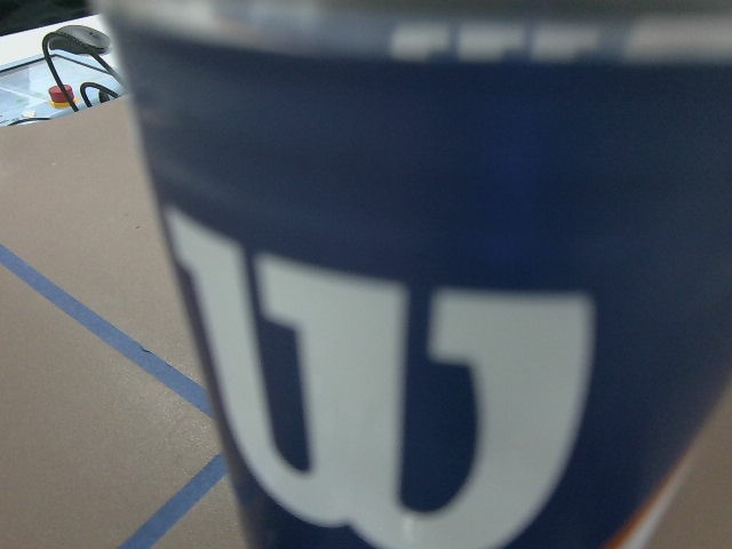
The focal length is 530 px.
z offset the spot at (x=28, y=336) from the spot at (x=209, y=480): 0.061 meters.
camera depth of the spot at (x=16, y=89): 0.754 meters.
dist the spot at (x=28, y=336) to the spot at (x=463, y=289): 0.263 meters.
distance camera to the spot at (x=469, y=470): 0.141 meters.
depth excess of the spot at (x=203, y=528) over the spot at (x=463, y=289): 0.075 meters.
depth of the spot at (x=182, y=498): 0.226 meters.
